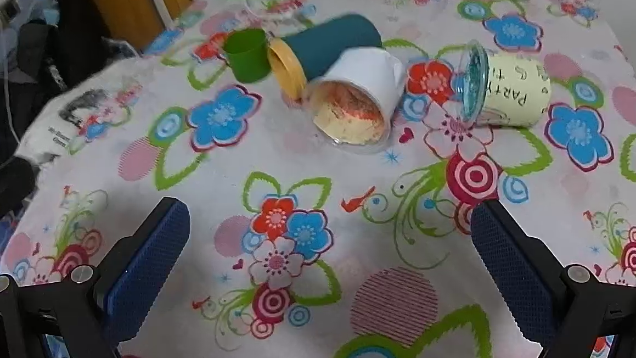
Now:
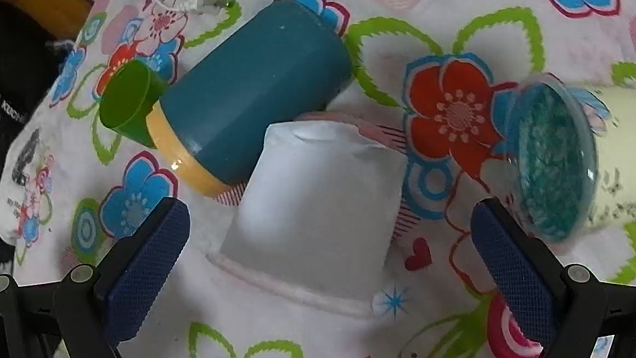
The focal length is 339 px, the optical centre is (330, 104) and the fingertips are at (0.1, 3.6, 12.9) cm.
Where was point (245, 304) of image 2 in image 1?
[297, 158]
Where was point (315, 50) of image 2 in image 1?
[368, 32]
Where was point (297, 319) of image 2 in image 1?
[332, 164]
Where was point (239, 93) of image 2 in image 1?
[327, 41]
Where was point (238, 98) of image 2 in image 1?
[326, 43]
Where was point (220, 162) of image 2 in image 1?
[310, 68]
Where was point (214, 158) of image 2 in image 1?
[308, 66]
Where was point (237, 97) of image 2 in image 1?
[326, 43]
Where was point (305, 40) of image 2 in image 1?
[363, 27]
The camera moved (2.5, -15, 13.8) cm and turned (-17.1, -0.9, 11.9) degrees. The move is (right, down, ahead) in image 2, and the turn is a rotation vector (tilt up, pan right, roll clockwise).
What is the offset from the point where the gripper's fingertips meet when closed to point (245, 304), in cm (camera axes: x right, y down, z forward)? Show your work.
Same point in image 1: (297, 158)
Lens distortion: too large to triangulate
Estimated depth ≈ 16.3 cm
Right of the camera ≈ -4.8 cm
Down from the camera ≈ 11.3 cm
From the fingertips = (right, down, depth) - fingertips = (-4.8, 11.3, 16.3) - (0.1, 3.6, 12.9) = (-4.9, 7.7, 3.4) cm
Between the fingers? no
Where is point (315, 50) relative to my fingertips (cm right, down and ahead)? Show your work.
Same point in image 1: (368, 32)
Lens distortion: small
With the camera's turn undone = (368, 32) rotated by (17.1, 0.9, -11.9) degrees = (349, -92)
Disparity in y = -92 - 50 = -142 px
Pixels from centre = -92 - 104 = -196 px
Depth = (focal length * move down - pixels from centre * move ahead) / disparity = (339 * (-15) - (-196) * 13.8) / (-142) = (-5085 - (-2704.8)) / (-142) = -2380.2 / (-142) = 16.8 cm
Right of the camera = (x - centre x) * depth / focal length = (315 - 330) * 16.8 / 339 = -0.7 cm
Down from the camera = (y - centre y) * depth / focal length = (50 - 104) * 16.8 / 339 = -2.7 cm
From the fingertips = (right, down, depth) - fingertips = (-0.7, -2.7, 16.8) - (0.1, 3.6, 12.9) = (-0.8, -6.3, 3.9) cm
Between the fingers? no
